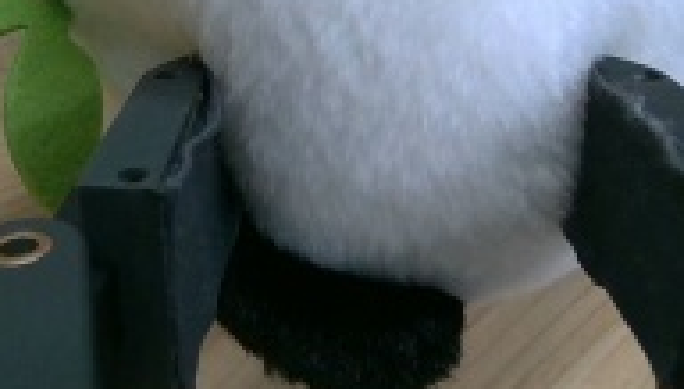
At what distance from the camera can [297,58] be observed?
3.26 inches

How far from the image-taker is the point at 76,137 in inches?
4.43

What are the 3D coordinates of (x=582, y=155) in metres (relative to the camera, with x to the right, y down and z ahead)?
(0.028, -0.005, 0.091)

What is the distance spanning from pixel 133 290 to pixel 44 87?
0.148 feet

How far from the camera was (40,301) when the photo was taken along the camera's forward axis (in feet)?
0.205

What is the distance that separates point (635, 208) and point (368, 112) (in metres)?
0.029

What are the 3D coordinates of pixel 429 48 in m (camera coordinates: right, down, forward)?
(0.009, -0.016, 0.082)

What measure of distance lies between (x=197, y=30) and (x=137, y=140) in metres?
0.018

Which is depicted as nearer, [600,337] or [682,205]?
[682,205]

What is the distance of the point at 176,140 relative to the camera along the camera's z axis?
0.251ft

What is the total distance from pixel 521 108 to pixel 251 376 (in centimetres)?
8.6

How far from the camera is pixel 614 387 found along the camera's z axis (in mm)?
174

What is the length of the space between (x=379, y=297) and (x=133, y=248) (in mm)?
33

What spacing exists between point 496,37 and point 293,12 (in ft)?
0.072

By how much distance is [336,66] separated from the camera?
82 millimetres

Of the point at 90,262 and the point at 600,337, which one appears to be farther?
the point at 600,337

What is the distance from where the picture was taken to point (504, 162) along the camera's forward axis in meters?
0.088

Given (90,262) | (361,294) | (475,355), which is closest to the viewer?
(90,262)

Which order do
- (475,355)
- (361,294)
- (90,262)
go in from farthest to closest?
1. (475,355)
2. (361,294)
3. (90,262)

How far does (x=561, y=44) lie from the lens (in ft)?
0.279

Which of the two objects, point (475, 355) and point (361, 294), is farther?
point (475, 355)

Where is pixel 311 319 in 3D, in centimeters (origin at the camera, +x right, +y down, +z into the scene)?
(-0.4, 1.4, 9.2)

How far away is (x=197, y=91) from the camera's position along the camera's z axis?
86 mm
